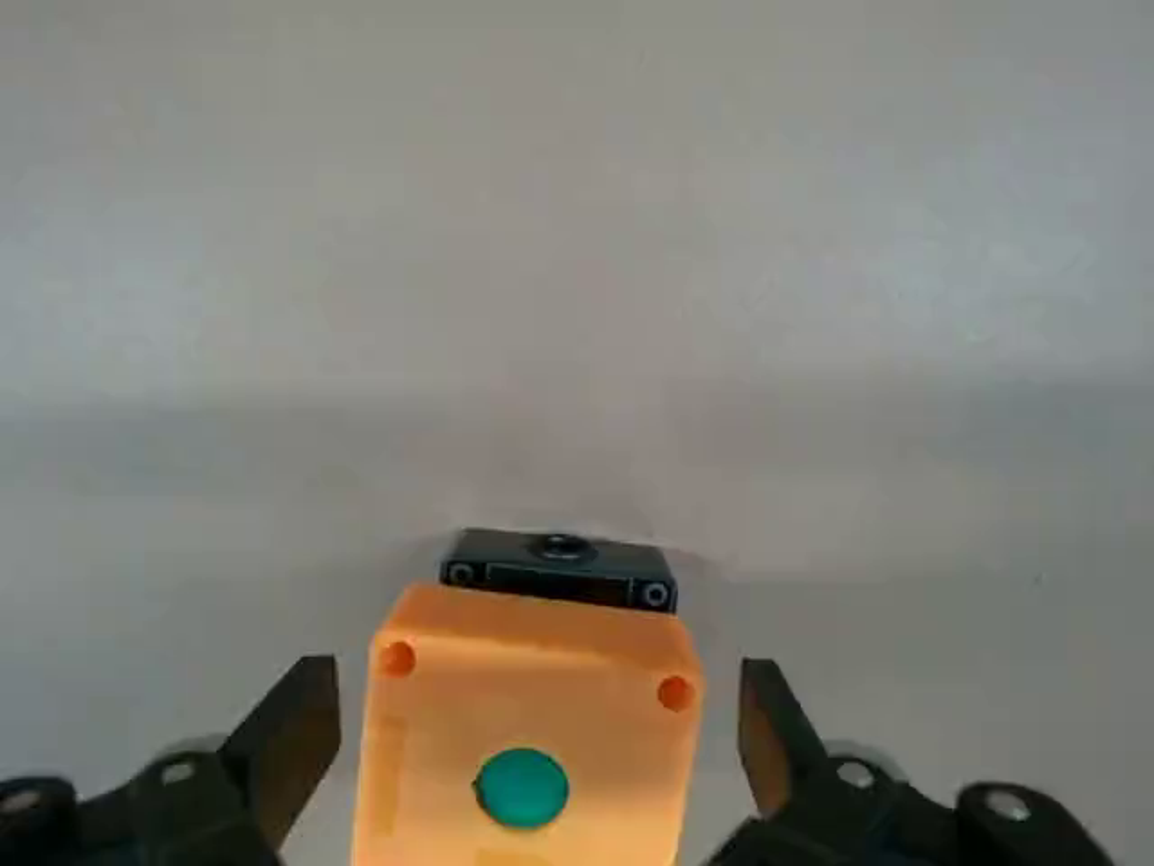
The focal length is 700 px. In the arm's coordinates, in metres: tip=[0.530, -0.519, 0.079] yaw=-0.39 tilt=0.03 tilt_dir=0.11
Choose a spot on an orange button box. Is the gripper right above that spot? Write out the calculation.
Orange button box: pixel (532, 724)
Spot straight below the gripper: (543, 669)
Error right in the image ≈ -0.002 m
Error up in the image ≈ -0.012 m
Image right, in the arm's axes = (cos(yaw), sin(yaw)) = (cos(-0.39), sin(-0.39)) = (0.925, -0.380)
Image up, in the arm's axes = (-sin(yaw), cos(yaw)) = (0.380, 0.925)
Move = error right × image right + error up × image up = -0.002 × (0.925, -0.380) + (-0.012) × (0.380, 0.925) = (-0.006, -0.010) m
New position = tip + move = (0.530, -0.519) + (-0.006, -0.010) = (0.524, -0.529) m
Distance to move = √((-0.006)² + (-0.010)²) = 0.012 m
Lined up (within 0.02 m)? 0.012 < 0.02, so yes
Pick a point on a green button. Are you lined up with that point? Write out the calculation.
Green button: pixel (525, 791)
Spot straight below the gripper: (543, 669)
Error right in the image ≈ -0.004 m
Error up in the image ≈ -0.028 m
Image right, in the arm's axes = (cos(yaw), sin(yaw)) = (cos(-0.39), sin(-0.39)) = (0.925, -0.380)
Image up, in the arm's axes = (-sin(yaw), cos(yaw)) = (0.380, 0.925)
Move = error right × image right + error up × image up = -0.004 × (0.925, -0.380) + (-0.028) × (0.380, 0.925) = (-0.014, -0.024) m
New position = tip + move = (0.530, -0.519) + (-0.014, -0.024) = (0.516, -0.543) m
Distance to move = √((-0.014)² + (-0.024)²) = 0.028 m
Lined up (within 0.02 m)? 0.028 ≥ 0.02, so no
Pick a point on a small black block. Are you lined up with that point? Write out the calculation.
Small black block: pixel (558, 569)
Spot straight below the gripper: (543, 669)
Error right in the image ≈ 0.003 m
Error up in the image ≈ 0.009 m
Image right, in the arm's axes = (cos(yaw), sin(yaw)) = (cos(-0.39), sin(-0.39)) = (0.925, -0.380)
Image up, in the arm's axes = (-sin(yaw), cos(yaw)) = (0.380, 0.925)
Move = error right × image right + error up × image up = 0.003 × (0.925, -0.380) + 0.009 × (0.380, 0.925) = (0.006, 0.007) m
New position = tip + move = (0.530, -0.519) + (0.006, 0.007) = (0.536, -0.512) m
Distance to move = √(0.006² + 0.007²) = 0.009 m
Lined up (within 0.02 m)? 0.009 < 0.02, so yes
